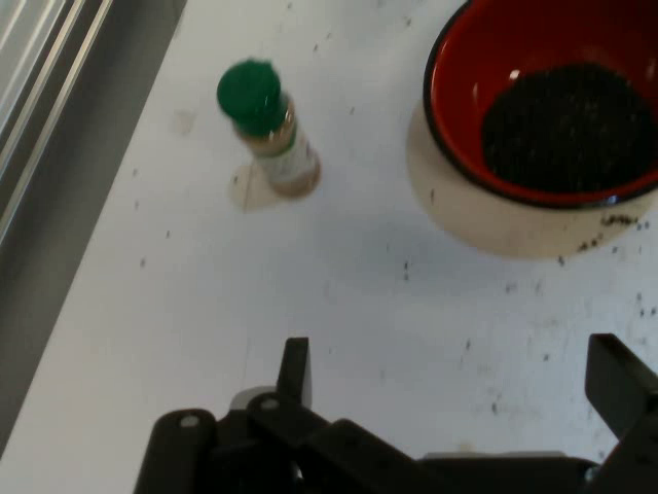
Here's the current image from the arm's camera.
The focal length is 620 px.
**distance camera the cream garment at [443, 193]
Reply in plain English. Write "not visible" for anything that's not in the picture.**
not visible

